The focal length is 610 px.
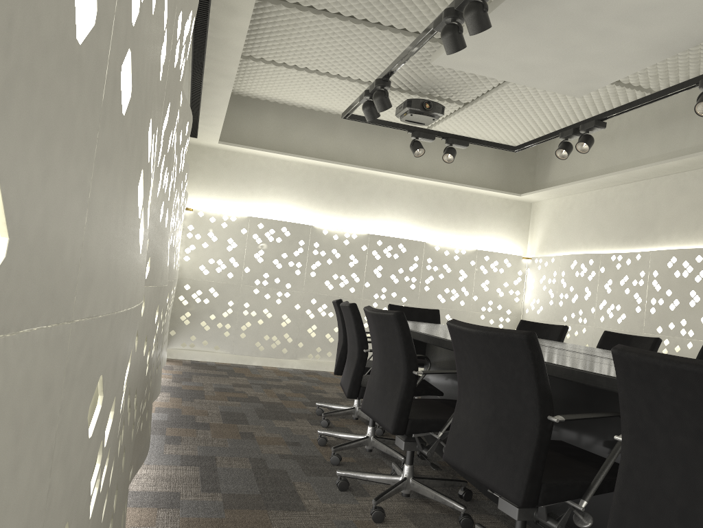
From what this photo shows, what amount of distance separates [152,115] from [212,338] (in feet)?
16.9

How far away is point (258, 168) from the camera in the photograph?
592 centimetres

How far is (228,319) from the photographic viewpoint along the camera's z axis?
568cm

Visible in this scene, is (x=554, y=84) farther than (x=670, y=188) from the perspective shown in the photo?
No

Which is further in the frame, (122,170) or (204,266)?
(204,266)

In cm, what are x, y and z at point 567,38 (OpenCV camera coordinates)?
(105, -110, 297)

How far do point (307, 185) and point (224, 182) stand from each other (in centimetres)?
81

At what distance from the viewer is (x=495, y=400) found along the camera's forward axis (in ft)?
5.57

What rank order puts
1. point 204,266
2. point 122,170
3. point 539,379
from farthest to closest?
1. point 204,266
2. point 539,379
3. point 122,170

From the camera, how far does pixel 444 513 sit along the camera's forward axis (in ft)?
7.70

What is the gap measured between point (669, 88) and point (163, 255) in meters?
2.91

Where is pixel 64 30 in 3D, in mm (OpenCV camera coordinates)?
(-143, -116, 303)

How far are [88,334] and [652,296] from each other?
4988 mm

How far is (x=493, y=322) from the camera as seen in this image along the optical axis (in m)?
6.56

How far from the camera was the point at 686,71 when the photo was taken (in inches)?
156

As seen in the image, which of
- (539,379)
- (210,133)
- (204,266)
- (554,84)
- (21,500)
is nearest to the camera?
(21,500)

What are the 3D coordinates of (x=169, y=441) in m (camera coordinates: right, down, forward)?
(-0.87, 0.84, 2.90)

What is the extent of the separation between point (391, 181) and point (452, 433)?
4.59 meters

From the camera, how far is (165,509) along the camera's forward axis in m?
2.06

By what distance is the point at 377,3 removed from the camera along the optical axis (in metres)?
3.55

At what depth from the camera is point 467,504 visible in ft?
8.13

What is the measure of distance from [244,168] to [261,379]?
206 cm

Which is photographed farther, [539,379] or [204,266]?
[204,266]
